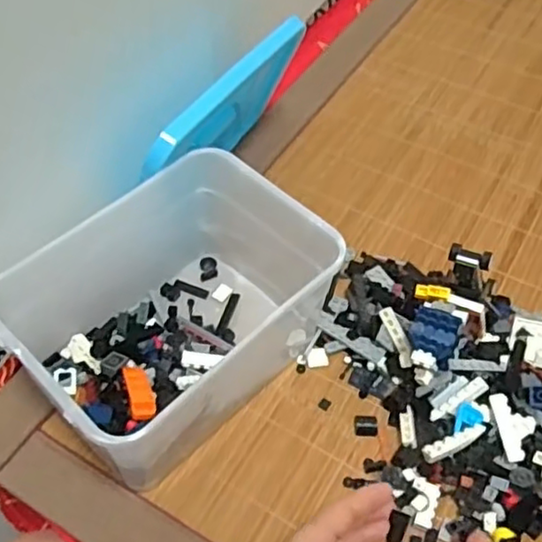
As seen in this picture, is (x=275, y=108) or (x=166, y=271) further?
(x=275, y=108)

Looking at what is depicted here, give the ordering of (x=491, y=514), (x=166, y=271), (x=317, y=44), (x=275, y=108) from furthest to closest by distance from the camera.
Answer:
(x=317, y=44)
(x=275, y=108)
(x=166, y=271)
(x=491, y=514)

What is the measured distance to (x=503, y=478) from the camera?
1.505ft

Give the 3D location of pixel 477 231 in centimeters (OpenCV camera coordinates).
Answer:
(19.2, -3.7, 61.9)

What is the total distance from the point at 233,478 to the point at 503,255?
0.32m

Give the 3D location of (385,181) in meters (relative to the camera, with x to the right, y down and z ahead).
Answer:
(0.113, -0.089, 0.659)

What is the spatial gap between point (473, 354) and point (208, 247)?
24.3 centimetres

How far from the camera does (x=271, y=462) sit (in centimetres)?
47.6

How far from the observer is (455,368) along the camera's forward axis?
49.4 cm

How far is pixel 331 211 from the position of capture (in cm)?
62.9

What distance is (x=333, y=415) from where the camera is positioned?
0.50 metres

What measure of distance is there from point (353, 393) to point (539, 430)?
0.446 ft

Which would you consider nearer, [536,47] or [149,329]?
[149,329]

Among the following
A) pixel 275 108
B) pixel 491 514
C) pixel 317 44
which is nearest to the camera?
pixel 491 514

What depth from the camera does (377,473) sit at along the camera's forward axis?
1.535 feet

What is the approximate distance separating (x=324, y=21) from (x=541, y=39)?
0.26 meters

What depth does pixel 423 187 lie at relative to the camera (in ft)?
2.15

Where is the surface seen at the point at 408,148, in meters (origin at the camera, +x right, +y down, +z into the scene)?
(0.143, -0.128, 0.693)

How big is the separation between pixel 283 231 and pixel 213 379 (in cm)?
14.0

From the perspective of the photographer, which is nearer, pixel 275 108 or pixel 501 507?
pixel 501 507

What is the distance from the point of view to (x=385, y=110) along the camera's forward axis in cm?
73.1

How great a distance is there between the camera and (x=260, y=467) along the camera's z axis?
18.64 inches

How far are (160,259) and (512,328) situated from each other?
0.29 metres
